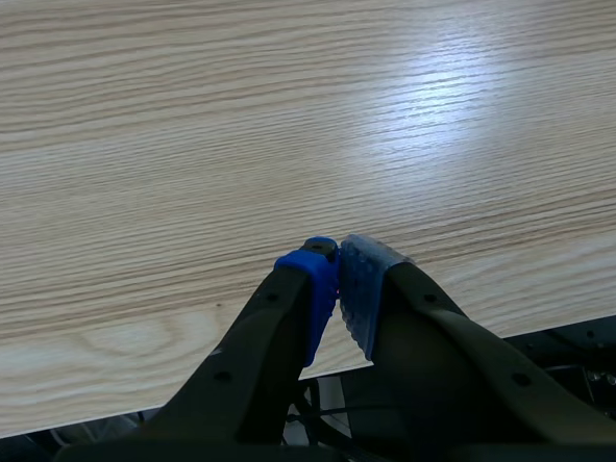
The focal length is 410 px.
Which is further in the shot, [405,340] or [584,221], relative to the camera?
[584,221]

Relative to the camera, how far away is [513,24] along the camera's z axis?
8.01 inches

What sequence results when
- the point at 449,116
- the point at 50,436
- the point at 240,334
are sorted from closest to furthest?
the point at 240,334
the point at 50,436
the point at 449,116

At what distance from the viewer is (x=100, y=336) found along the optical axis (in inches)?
6.66

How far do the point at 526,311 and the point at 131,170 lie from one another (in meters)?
0.184

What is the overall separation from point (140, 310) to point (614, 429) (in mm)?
162

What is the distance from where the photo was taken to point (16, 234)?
0.586 feet

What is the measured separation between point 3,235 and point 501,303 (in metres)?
0.219

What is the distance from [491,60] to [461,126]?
0.039 metres

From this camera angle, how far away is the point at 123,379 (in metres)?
0.165

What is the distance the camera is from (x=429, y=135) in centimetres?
19.0

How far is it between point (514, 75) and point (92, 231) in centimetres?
20.9

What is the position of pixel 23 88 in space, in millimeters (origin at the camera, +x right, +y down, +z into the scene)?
(-136, -68, 194)

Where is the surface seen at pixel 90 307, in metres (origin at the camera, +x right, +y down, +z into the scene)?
(-0.092, 0.033, 0.172)

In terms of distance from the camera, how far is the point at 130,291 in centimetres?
17.3

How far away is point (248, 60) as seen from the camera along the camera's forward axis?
0.650ft

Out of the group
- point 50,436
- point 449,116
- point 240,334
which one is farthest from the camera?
point 449,116

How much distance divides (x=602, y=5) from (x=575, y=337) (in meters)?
0.166

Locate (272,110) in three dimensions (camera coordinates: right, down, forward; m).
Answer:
(-0.017, -0.056, 0.192)

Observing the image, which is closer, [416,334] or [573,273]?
[416,334]

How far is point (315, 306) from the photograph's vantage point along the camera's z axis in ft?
0.347

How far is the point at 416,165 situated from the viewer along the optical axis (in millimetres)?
187

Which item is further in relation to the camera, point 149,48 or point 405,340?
point 149,48
